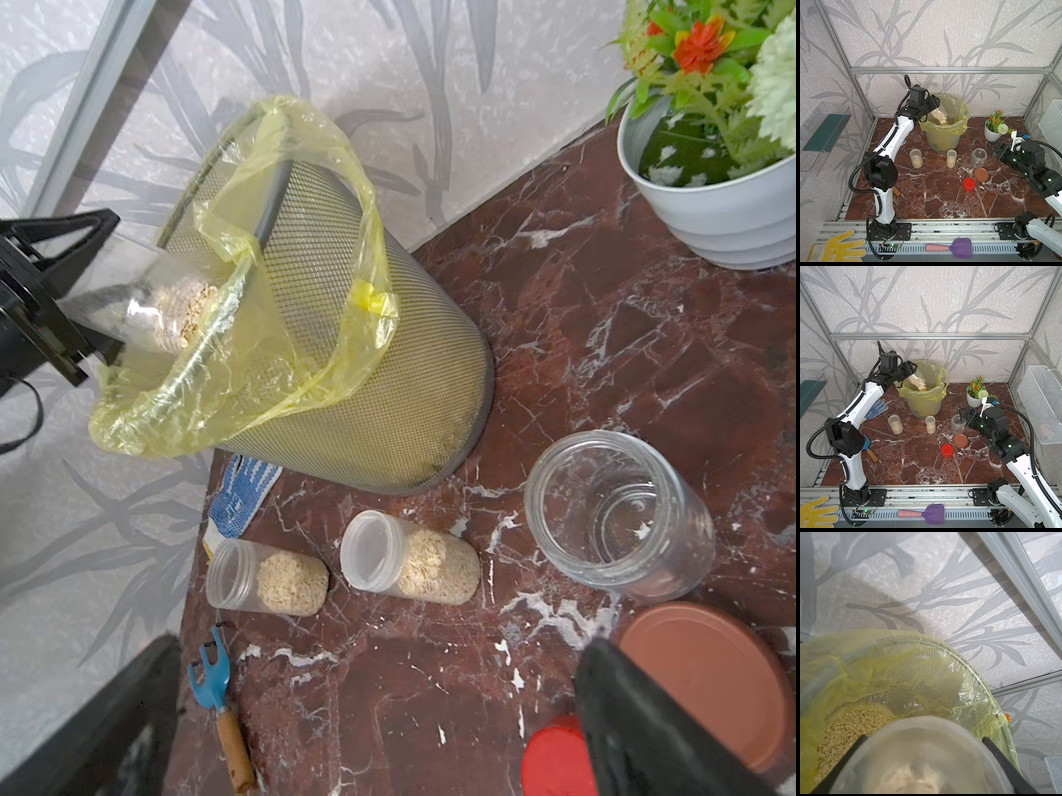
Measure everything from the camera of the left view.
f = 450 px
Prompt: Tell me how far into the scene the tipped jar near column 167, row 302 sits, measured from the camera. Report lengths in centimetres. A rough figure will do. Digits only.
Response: 31

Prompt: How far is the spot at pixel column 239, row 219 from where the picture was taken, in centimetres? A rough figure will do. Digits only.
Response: 25

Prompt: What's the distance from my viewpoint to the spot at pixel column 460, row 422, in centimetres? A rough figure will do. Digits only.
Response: 42

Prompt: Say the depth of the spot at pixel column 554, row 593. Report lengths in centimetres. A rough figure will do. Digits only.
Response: 36

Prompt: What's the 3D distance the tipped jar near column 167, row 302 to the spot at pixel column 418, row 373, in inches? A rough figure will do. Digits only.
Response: 8

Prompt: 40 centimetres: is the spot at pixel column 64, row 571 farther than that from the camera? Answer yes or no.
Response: yes

